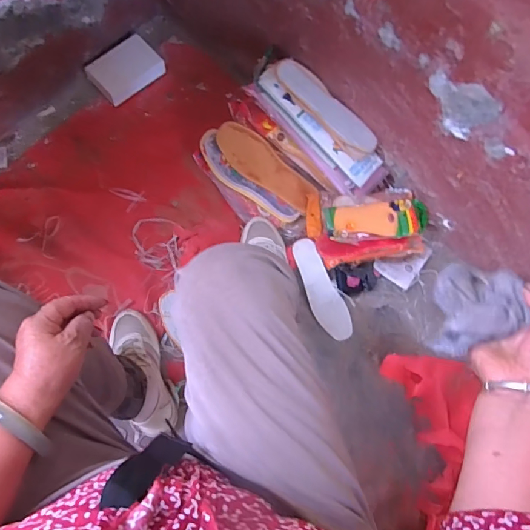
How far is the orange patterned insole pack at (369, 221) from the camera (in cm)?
81.8
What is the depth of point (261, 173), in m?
0.825
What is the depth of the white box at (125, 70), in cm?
95.3
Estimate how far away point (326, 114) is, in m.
0.776
